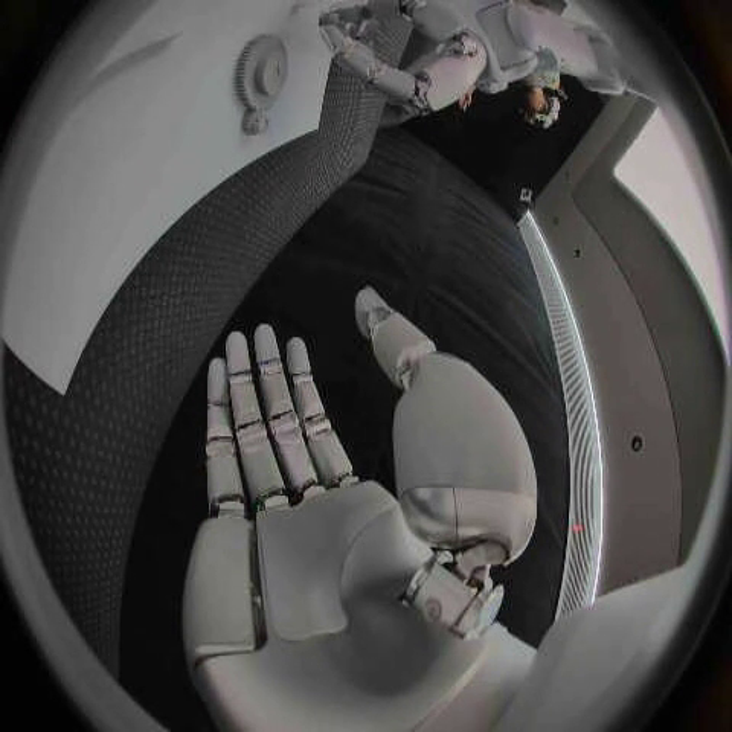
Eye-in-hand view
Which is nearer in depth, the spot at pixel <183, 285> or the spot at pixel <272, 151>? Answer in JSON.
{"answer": "spot at pixel <183, 285>"}
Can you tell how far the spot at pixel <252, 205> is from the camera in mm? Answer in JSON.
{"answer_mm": 193}
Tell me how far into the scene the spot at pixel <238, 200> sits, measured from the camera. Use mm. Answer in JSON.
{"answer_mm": 168}
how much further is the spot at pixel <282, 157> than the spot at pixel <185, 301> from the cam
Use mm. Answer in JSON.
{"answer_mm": 44}
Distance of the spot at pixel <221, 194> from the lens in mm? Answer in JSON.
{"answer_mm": 141}
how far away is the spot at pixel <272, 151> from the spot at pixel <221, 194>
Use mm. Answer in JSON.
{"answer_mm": 81}
